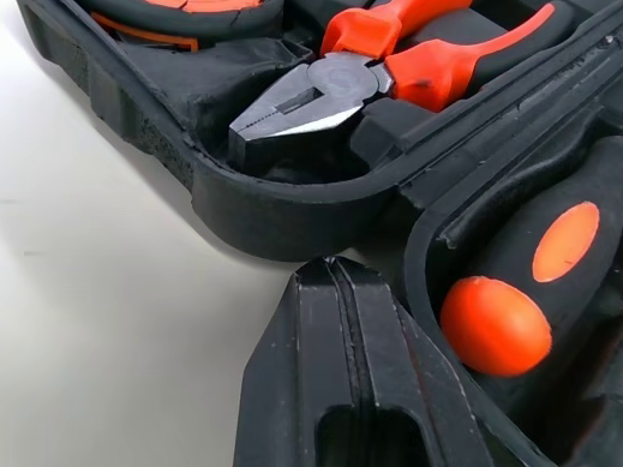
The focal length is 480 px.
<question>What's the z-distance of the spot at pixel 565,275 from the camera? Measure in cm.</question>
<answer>Roughly 9.8 cm.</answer>
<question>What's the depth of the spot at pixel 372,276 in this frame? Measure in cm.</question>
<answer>I'd estimate 8.1 cm.</answer>
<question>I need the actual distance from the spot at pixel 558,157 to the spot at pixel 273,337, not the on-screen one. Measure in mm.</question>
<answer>They're about 94 mm apart.</answer>
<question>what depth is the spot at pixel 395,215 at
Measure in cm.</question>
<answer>I'd estimate 10.0 cm.</answer>
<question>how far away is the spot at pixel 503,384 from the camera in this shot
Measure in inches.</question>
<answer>Close to 3.7 in.</answer>
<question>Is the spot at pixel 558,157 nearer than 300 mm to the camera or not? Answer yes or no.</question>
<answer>Yes.</answer>
